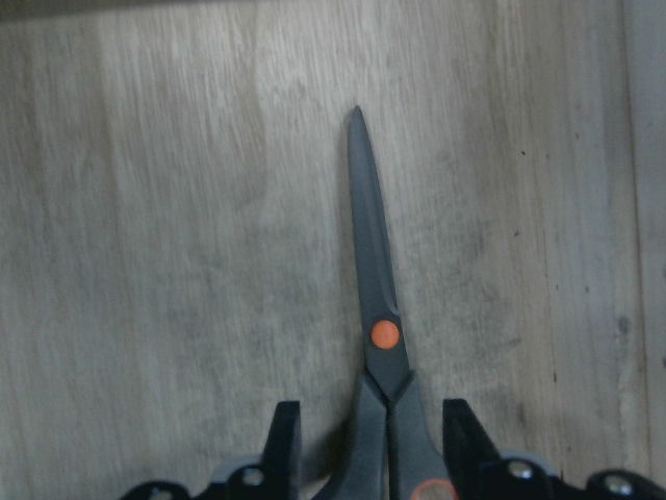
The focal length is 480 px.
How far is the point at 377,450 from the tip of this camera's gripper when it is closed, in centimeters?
2.1

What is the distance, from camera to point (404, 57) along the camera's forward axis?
17.4cm

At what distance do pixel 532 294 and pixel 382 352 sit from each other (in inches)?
2.51

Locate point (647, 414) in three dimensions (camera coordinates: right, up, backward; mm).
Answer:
(102, -53, -156)

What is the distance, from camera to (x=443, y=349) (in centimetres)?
18.6

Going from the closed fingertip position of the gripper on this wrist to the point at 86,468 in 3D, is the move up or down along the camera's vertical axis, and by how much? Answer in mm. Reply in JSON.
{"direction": "down", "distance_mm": 19}

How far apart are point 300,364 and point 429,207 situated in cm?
7.5

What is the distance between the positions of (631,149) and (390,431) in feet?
0.408

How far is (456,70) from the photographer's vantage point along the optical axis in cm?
17.7

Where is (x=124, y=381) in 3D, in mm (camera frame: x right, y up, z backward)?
(-74, -46, -170)

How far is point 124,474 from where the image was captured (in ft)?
0.567

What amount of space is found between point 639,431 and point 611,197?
7.8 cm

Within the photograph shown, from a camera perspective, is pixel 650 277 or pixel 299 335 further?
pixel 299 335

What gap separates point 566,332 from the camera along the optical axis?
182 mm

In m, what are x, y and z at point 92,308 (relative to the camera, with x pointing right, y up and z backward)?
(-0.083, -0.020, -0.166)

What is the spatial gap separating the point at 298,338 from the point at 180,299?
4.4 cm

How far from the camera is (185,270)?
16.9cm

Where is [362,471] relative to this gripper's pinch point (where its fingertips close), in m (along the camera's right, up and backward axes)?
(-0.002, -0.021, -0.014)

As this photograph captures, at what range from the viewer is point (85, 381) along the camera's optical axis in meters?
0.168

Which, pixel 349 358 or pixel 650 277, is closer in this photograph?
pixel 650 277

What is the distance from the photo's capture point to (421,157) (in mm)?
178

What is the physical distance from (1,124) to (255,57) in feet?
0.283

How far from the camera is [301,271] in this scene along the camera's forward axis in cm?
17.5

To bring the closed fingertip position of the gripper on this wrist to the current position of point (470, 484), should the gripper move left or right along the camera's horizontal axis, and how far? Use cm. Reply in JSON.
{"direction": "right", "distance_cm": 2.1}

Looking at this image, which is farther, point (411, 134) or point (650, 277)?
point (411, 134)
